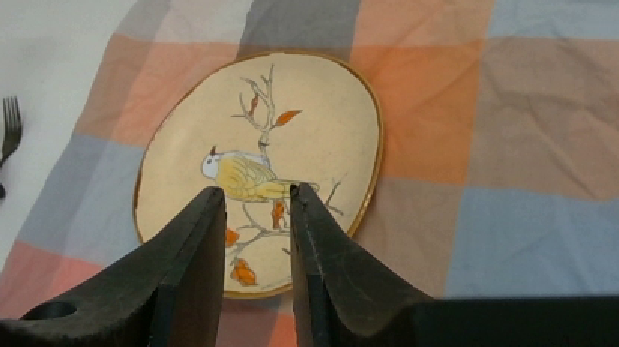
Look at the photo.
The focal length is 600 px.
- How far must I translate sideways so my jaws align with the plate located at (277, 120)? Answer in a sentence.
- The left/right gap between the gripper fingers and the plate measures 0.6 centimetres to the right.
- Suppose you drive the end effector forward by 10 centimetres. Would you still come up short of the plate? (Y/N)
- Y
